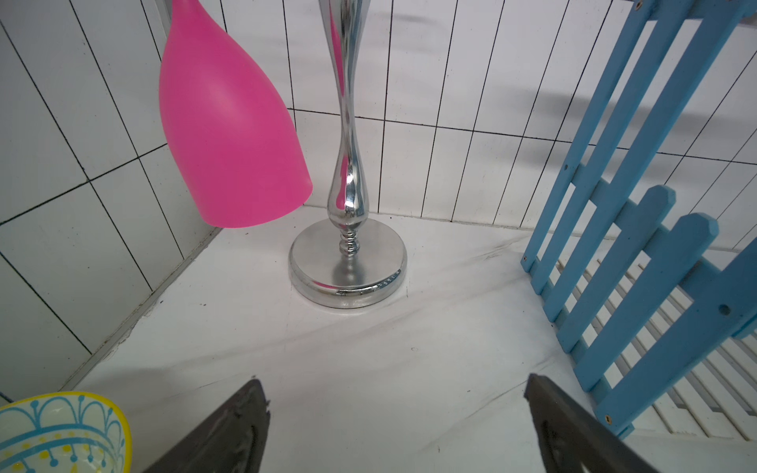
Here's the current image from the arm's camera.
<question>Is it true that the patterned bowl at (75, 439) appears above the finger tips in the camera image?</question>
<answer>No.</answer>
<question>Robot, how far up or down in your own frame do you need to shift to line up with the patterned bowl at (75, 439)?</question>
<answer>Moving 8.1 cm down aligns it.</answer>
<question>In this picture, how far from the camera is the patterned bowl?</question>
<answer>15.5 cm, roughly.</answer>
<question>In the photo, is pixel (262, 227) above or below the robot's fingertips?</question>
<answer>Pixel (262, 227) appears above the robot's fingertips in the photo.</answer>
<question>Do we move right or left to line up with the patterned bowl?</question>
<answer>My answer: left.</answer>
